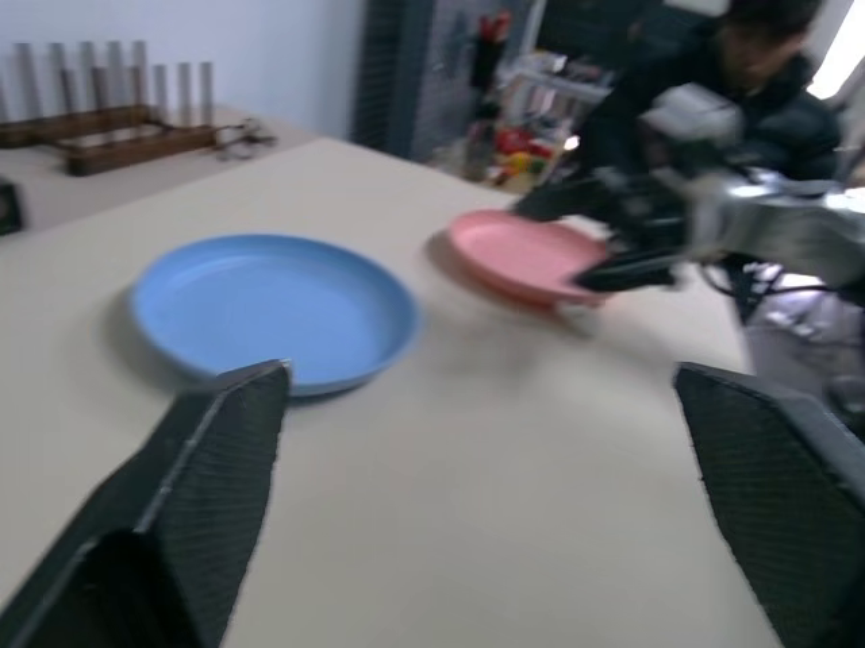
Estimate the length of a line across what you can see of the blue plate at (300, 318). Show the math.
Real size ≈ 18.3 cm
Edge pixels: (132, 283), (411, 342)
Size in the image = √((411 − 132)² + (342 − 283)²) = 285 px
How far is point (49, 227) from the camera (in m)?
0.426
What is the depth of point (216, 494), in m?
0.071
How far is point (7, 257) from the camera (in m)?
0.378
